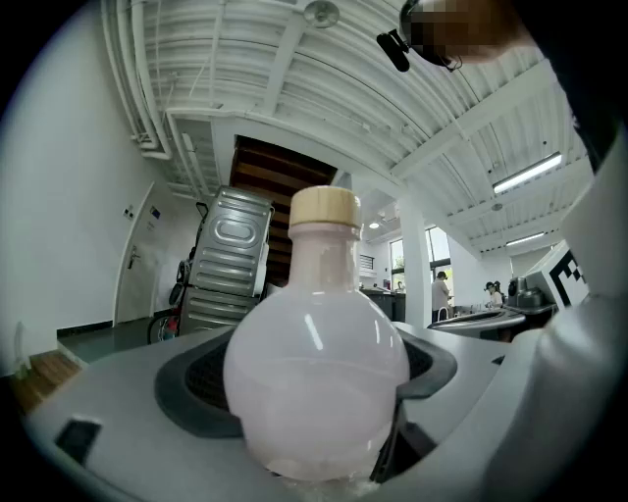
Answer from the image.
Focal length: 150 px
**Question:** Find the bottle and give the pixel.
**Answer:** 319,373

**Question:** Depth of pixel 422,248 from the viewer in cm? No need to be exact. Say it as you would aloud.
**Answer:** one hundred fifty-four centimetres

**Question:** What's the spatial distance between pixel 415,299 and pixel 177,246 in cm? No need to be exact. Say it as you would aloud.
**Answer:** three hundred eighty-three centimetres

